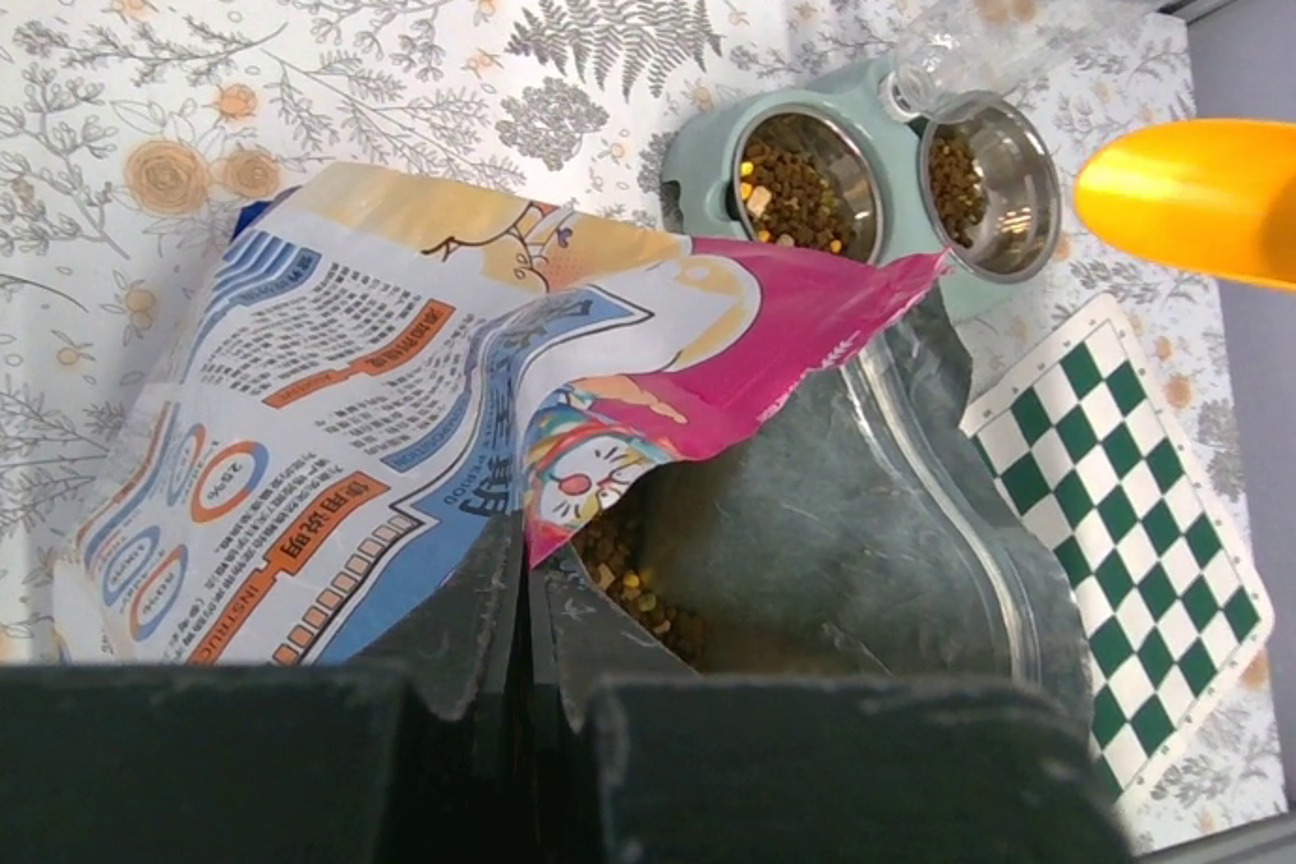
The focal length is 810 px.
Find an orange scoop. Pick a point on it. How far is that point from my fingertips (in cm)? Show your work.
Where the fingertips would meet: pixel (523, 533), depth: about 14.9 cm
Orange scoop: pixel (1203, 192), depth: about 31.0 cm
Ahead = object depth - fingertip depth = 31.0 - 14.9 = 16.1 cm
Right of the fingertips: about 26.1 cm
Down from the fingertips: about -11.1 cm
Distance = sqrt(ahead^2 + right^2 + down^2) = sqrt(16.1^2 + 26.1^2 + (-11.1)^2) = 32.6 cm
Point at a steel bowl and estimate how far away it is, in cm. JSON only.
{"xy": [1015, 235], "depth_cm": 57.0}
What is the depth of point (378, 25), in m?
0.457
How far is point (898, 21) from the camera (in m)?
0.608
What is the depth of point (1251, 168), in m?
0.303
